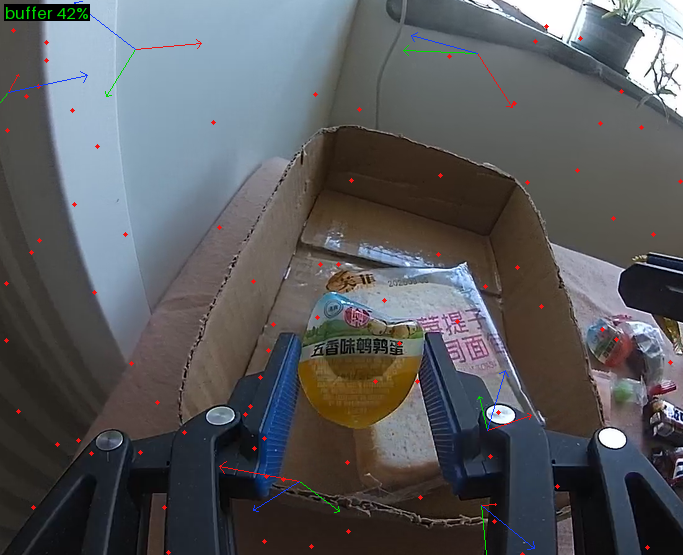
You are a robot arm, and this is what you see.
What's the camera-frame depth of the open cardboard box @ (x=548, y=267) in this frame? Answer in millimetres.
around 215 millimeters

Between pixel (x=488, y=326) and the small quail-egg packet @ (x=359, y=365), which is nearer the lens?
the small quail-egg packet @ (x=359, y=365)

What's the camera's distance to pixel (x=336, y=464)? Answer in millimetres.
around 157 millimeters

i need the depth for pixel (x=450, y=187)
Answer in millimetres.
around 298 millimeters

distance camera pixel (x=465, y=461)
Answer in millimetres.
around 70 millimeters

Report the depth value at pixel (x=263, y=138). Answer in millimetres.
around 336 millimeters

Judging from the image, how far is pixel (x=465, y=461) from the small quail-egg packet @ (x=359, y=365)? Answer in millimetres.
around 49 millimeters

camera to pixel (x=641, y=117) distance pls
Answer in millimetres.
around 555 millimeters

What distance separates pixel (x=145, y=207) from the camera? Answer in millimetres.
around 168 millimeters

